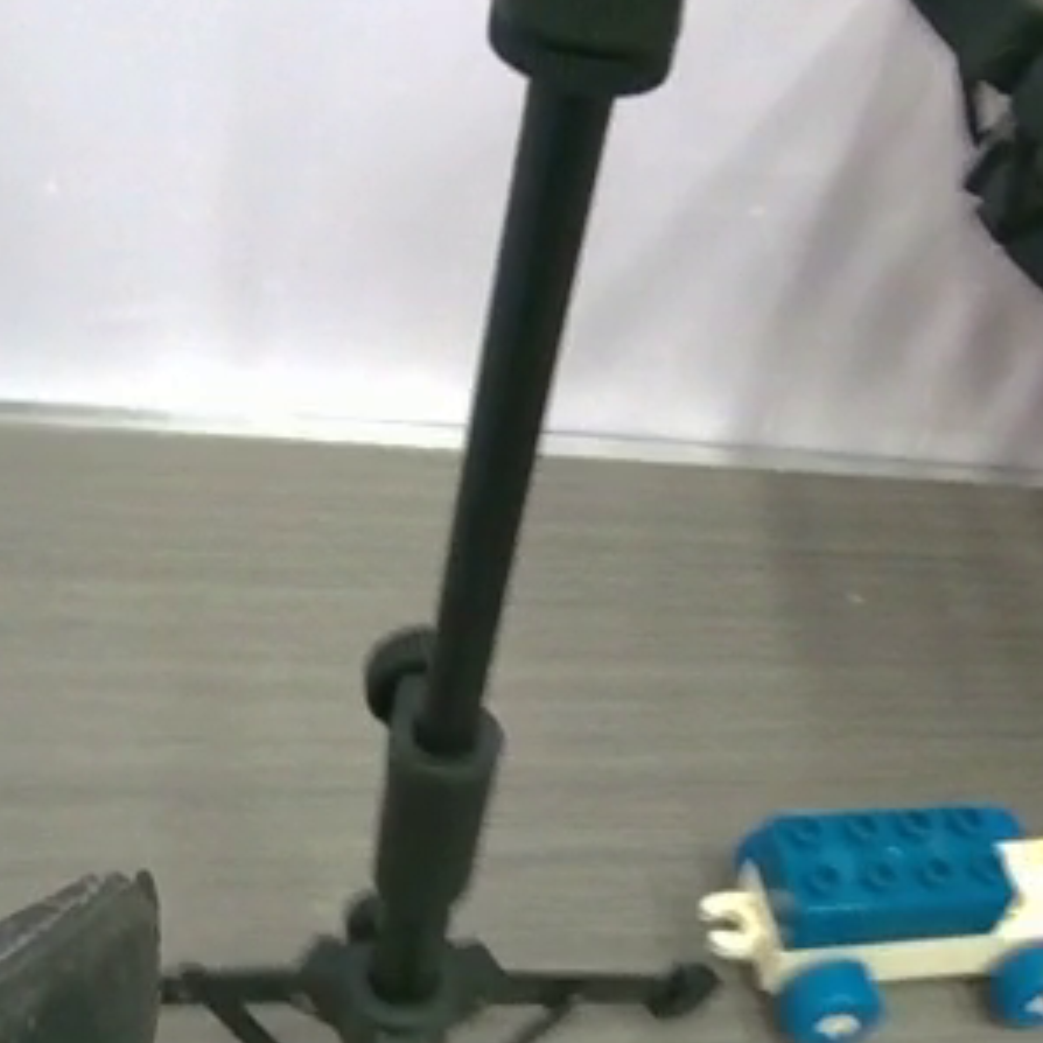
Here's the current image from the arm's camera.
Edge to edge, how wide is the blue brick (m)? Roughly is fine. Format: JSON
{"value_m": 0.04}
longest dimension the blue brick
(Unit: m) Roughly is fine. Format: JSON
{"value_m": 0.06}
What is the distance between the camera and the blue brick (m)? Roughly is fine. Format: JSON
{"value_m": 0.39}
